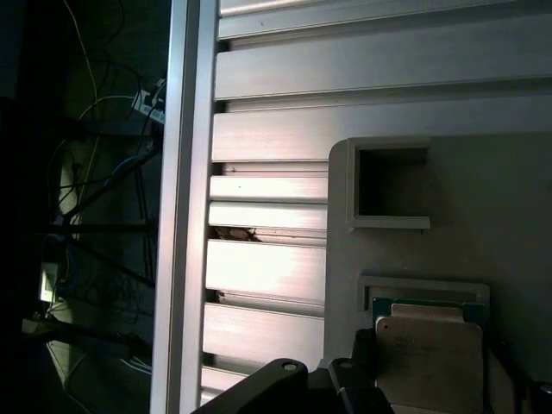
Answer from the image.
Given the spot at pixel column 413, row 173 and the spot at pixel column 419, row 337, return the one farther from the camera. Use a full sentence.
Between the spot at pixel column 419, row 337 and the spot at pixel column 413, row 173, the one that lies farther from the camera is the spot at pixel column 413, row 173.

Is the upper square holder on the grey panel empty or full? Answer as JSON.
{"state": "empty"}

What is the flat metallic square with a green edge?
It looks like a computer processor chip.

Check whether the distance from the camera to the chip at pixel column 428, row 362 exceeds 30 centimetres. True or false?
false

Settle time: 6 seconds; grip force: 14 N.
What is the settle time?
6 seconds

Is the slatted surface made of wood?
No, the slatted surface looks like silvery metal.

